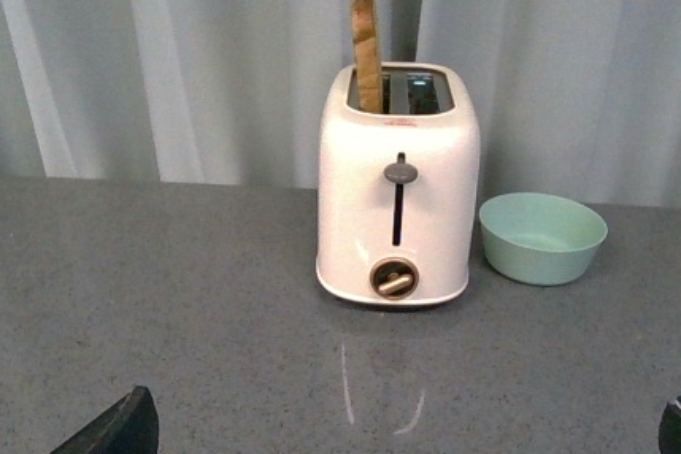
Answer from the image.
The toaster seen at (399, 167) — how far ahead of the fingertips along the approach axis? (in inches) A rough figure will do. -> 14 in
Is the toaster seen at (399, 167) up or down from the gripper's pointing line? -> down
